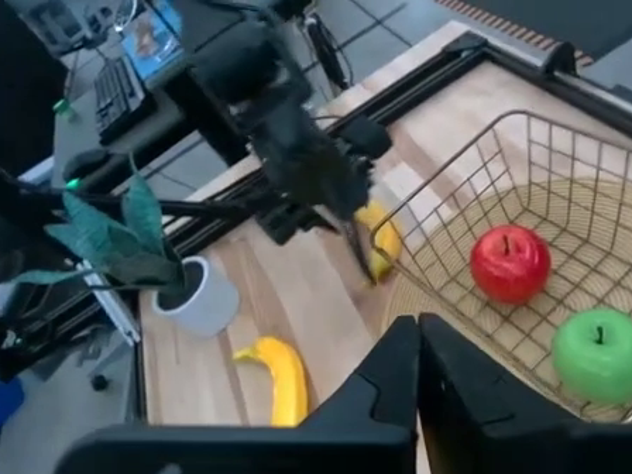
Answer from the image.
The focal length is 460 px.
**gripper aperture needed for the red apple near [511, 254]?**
79 millimetres.

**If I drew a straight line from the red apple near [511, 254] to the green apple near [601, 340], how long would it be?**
121 millimetres.

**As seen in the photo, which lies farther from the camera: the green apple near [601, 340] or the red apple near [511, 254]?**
The red apple.

